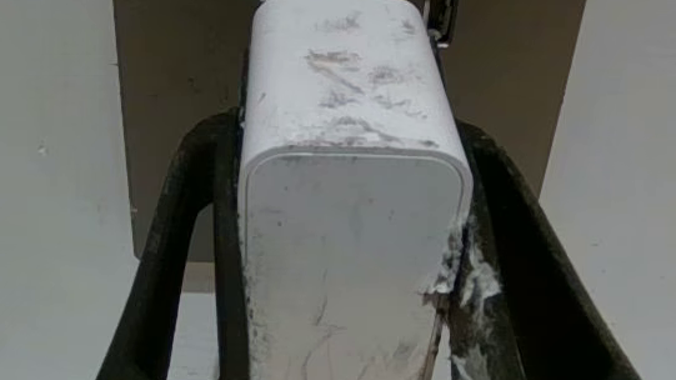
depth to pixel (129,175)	6.9 in
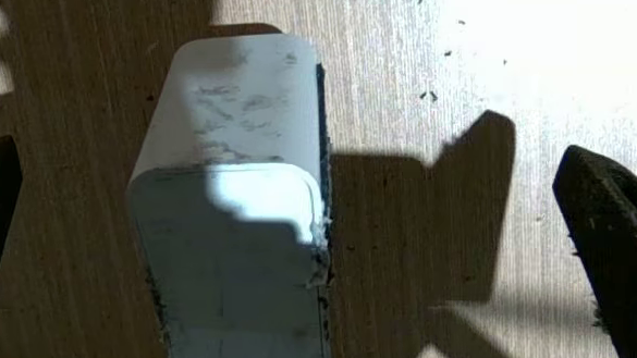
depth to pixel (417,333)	6.7 in
